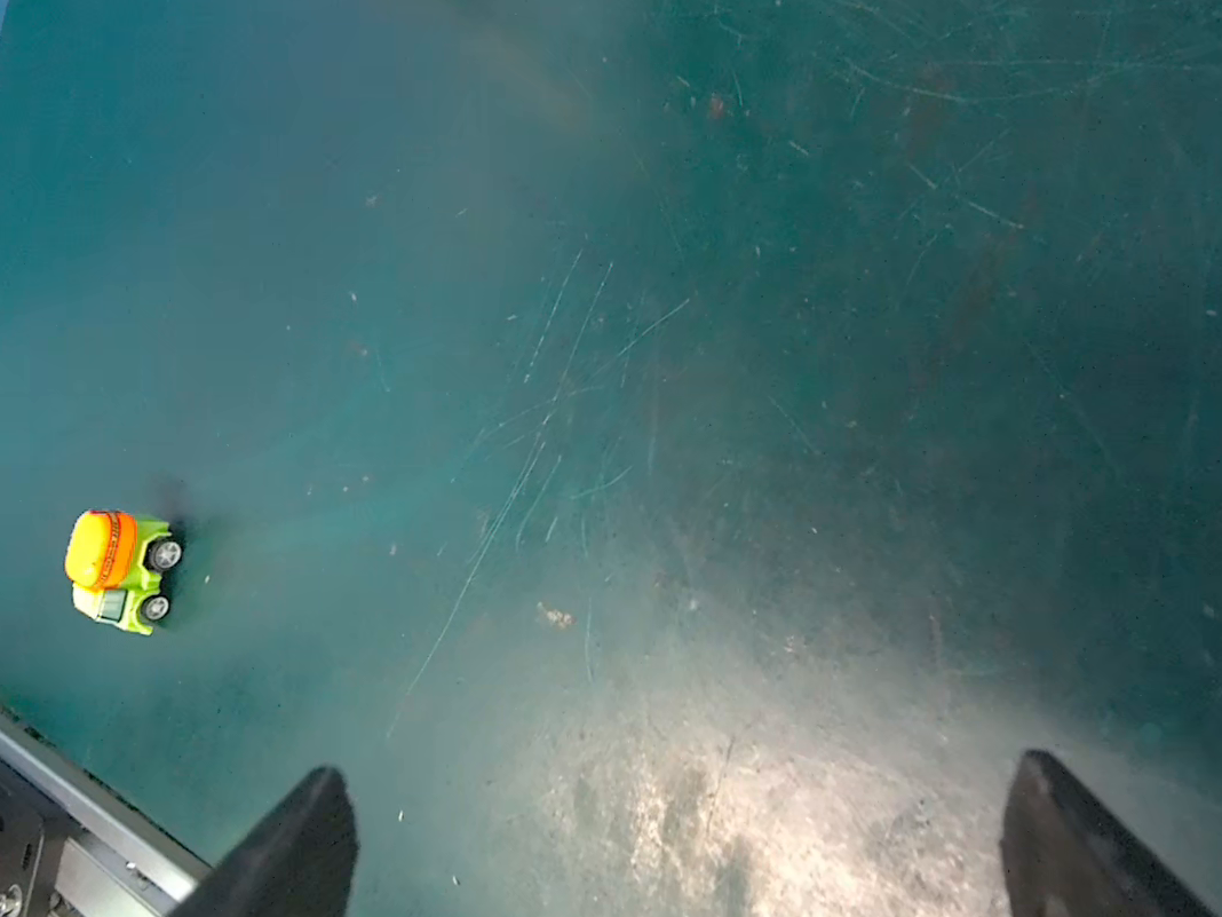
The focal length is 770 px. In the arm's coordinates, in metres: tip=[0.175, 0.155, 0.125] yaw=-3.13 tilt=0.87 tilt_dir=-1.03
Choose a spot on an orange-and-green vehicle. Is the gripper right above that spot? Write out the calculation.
Orange-and-green vehicle: at (121, 550)
Where the gripper would land: (887, 684)
Offset right in the image ≈ -0.321 m
Offset up in the image ≈ 0.036 m
Image right, in the arm's axes = (cos(yaw), sin(yaw)) = (cos(-3.13), sin(-3.13)) = (-1.000, -0.012)
Image up, in the arm's axes = (-sin(yaw), cos(yaw)) = (0.012, -1.000)
Move = offset right · image right + offset up · image up = -0.321 · (-1.000, -0.012) + 0.036 · (0.012, -1.000) = (0.321, -0.032) m
Goal = tip + move = (0.175, 0.155) + (0.321, -0.032) = (0.496, 0.123) m
Distance to move = √(0.321² + (-0.032)²) = 0.323 m
Lined up (within 0.02 m)? 0.323 ≥ 0.02, so no
